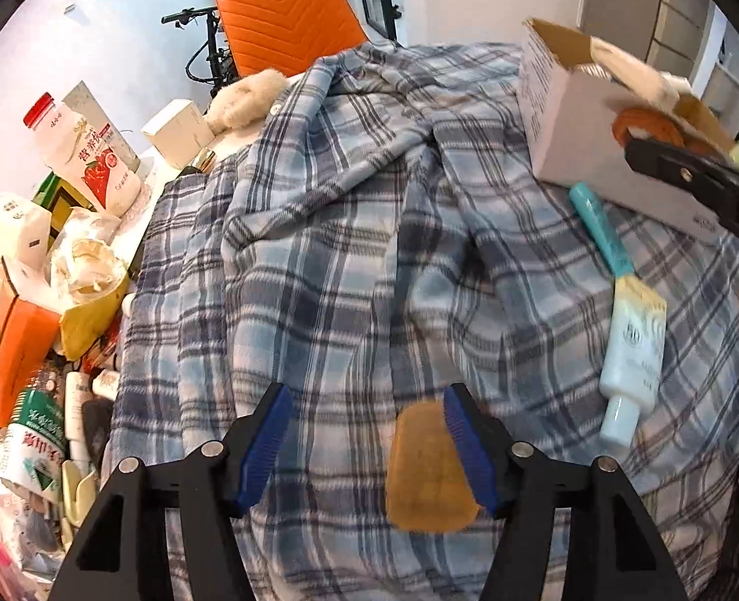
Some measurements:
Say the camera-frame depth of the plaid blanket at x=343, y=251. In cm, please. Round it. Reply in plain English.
The z-distance from the camera to the plaid blanket at x=343, y=251 is 19 cm.

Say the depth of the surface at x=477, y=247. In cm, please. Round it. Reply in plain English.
The z-distance from the camera to the surface at x=477, y=247 is 16 cm.

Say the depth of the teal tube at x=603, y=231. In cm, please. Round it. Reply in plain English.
The z-distance from the camera to the teal tube at x=603, y=231 is 15 cm.

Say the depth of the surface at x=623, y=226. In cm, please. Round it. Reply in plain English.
The z-distance from the camera to the surface at x=623, y=226 is 17 cm.

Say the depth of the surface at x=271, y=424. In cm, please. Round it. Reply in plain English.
The z-distance from the camera to the surface at x=271, y=424 is 9 cm.

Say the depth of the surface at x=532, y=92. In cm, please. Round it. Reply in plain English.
The z-distance from the camera to the surface at x=532, y=92 is 17 cm.

